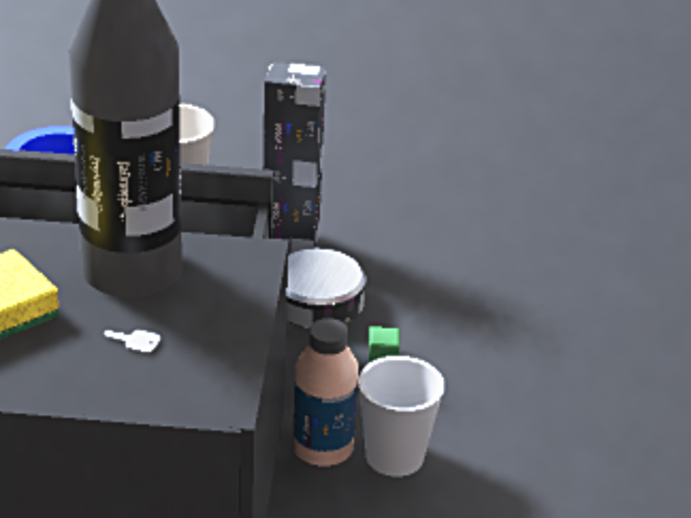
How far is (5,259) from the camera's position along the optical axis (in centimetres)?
123.5

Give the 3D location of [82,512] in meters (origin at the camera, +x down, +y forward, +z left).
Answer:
(0.179, 1.180, 0.186)

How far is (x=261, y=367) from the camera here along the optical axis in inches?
46.60

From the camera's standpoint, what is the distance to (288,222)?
1.585 m

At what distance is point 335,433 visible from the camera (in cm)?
134.4

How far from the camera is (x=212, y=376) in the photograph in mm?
1174

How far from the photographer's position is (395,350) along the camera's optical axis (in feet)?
4.786

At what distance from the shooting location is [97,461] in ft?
3.777

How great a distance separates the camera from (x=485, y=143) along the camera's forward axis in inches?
70.44

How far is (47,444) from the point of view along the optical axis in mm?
1146
